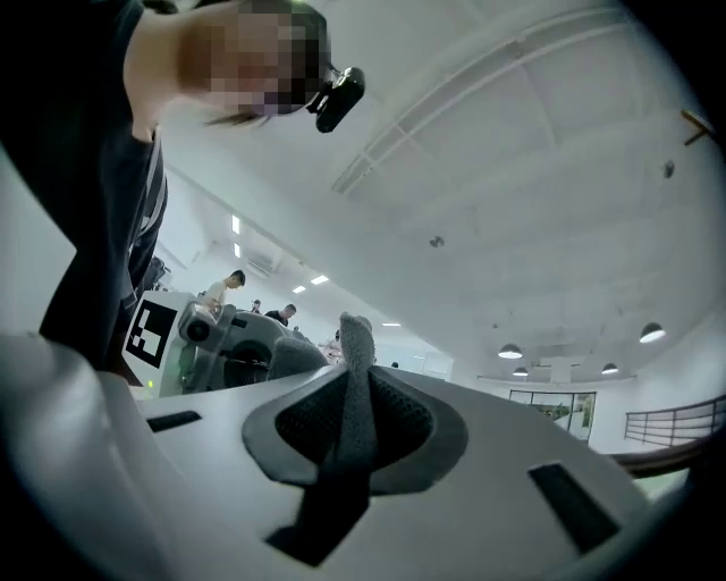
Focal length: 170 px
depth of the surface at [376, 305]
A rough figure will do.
10 feet

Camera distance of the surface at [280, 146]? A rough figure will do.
7 feet

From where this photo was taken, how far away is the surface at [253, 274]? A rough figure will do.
20 feet

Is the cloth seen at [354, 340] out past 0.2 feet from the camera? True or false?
true

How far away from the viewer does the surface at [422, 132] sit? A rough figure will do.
5 feet

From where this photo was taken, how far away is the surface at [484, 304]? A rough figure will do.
13 feet

